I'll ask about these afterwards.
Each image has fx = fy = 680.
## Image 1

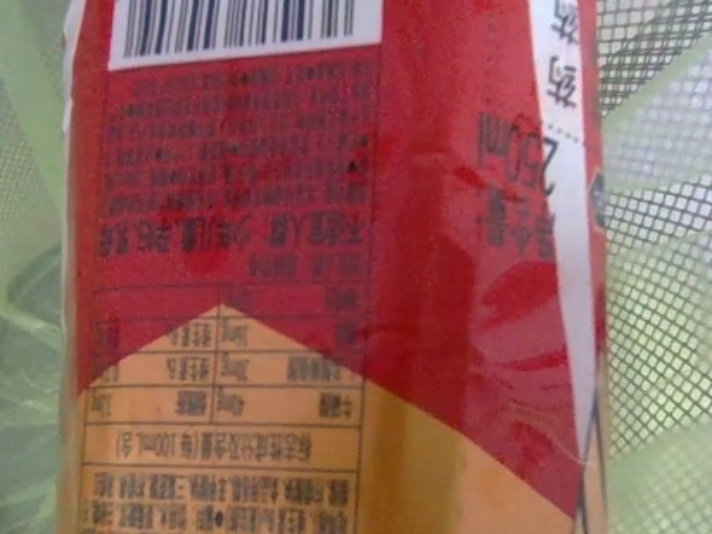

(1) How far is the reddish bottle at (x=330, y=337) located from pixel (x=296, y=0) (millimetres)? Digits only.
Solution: 31
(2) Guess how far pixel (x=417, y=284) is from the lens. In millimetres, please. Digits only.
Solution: 60
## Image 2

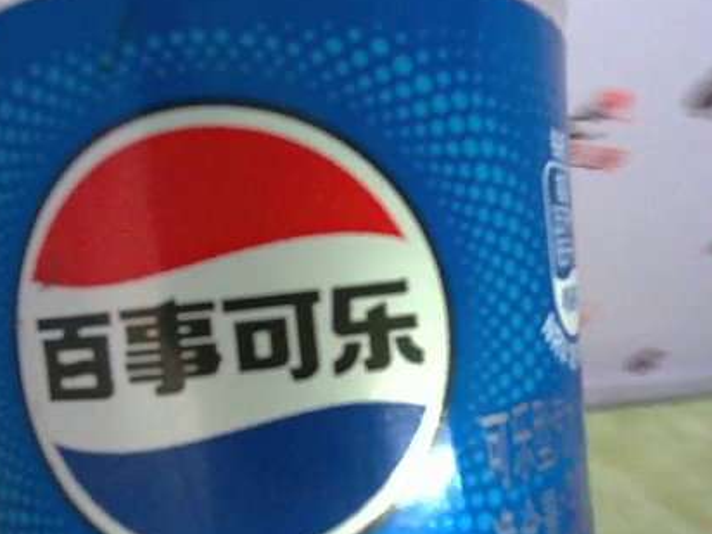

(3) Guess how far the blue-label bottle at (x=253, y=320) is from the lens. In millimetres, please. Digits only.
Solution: 52
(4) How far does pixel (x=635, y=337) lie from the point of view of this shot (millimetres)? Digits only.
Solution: 706
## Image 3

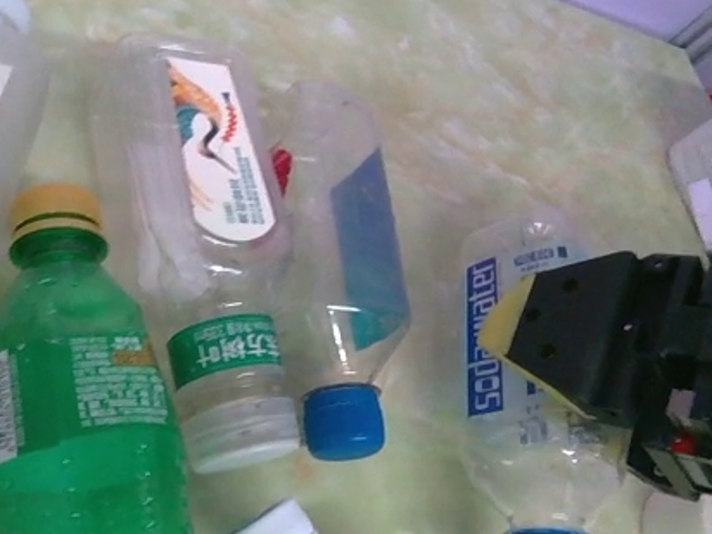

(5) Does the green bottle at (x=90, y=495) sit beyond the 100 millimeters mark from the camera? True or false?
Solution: True
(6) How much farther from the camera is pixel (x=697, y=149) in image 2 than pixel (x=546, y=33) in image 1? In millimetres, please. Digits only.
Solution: 489
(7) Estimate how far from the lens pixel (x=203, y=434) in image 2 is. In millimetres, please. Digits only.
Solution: 51
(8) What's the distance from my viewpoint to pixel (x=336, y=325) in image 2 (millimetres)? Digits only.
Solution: 53
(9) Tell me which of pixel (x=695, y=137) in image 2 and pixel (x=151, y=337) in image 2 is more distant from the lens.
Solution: pixel (x=695, y=137) in image 2
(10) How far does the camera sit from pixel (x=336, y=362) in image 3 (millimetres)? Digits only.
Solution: 256
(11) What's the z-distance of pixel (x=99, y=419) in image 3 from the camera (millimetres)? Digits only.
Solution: 177
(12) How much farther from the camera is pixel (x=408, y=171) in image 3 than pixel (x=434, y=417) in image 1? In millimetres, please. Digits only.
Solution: 345
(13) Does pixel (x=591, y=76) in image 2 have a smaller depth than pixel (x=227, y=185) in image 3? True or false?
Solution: False
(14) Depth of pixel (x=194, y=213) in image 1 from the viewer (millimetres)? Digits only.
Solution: 61
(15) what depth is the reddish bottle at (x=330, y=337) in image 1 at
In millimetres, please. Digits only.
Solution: 60
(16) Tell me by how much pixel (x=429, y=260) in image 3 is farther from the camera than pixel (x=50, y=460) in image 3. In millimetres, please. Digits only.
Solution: 203
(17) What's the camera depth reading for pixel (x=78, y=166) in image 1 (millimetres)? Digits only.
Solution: 62
